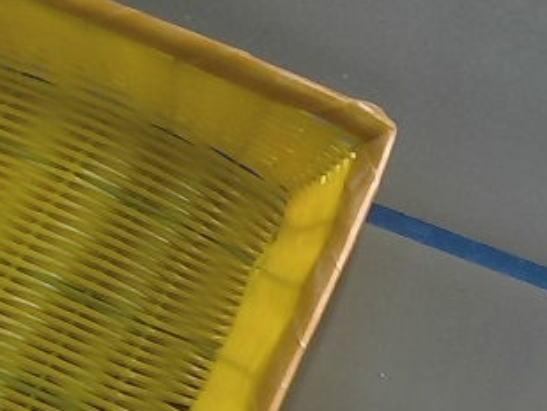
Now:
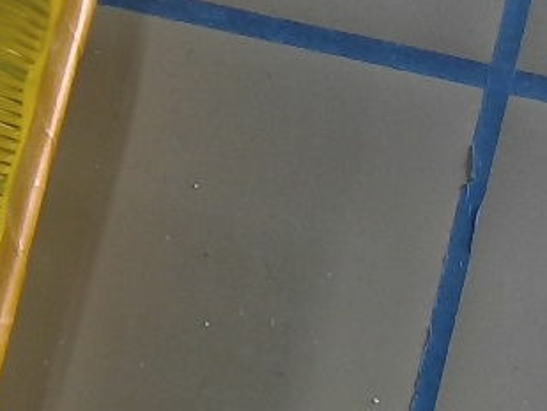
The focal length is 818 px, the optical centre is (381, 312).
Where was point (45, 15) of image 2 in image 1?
[280, 213]
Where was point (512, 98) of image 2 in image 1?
out of view
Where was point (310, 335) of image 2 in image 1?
out of view
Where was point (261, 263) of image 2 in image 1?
out of view
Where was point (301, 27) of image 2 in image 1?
[496, 253]
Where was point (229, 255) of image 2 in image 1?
out of view
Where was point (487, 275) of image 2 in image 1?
out of view
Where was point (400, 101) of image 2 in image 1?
out of view
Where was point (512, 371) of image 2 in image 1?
out of view
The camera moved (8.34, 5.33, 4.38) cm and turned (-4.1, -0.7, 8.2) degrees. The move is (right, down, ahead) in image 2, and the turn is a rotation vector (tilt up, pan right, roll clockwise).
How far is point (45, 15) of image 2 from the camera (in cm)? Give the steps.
Match in image 1: (280, 213)
Lens distortion: small
With the camera's turn undone = (280, 213) rotated by (4.1, 0.7, -8.2) degrees = (272, 168)
Shift in x = 272 - 45 = 227 px
Pixels from centre = 272 - 381 = -109 px
Depth = (focal length * move right - pixels from centre * move ahead) / shift = (818 * 8.34 - (-109) * 4.38) / 227 = (6822.12 - (-477.42)) / 227 = 7299.54 / 227 = 32.2 cm
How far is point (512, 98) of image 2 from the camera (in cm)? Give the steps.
Match in image 1: out of view, so can't triangulate
Estimated depth ~ 33.3 cm
